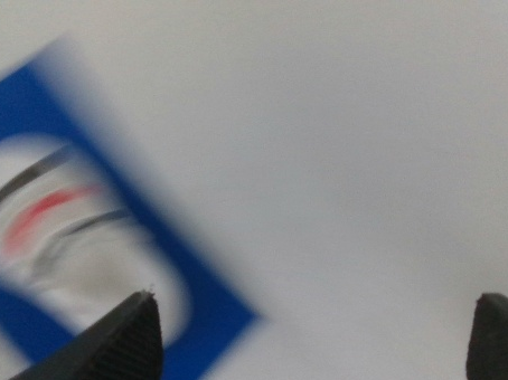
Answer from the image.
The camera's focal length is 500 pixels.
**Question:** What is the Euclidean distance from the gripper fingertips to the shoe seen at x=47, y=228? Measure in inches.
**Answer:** roughly 7.4 inches

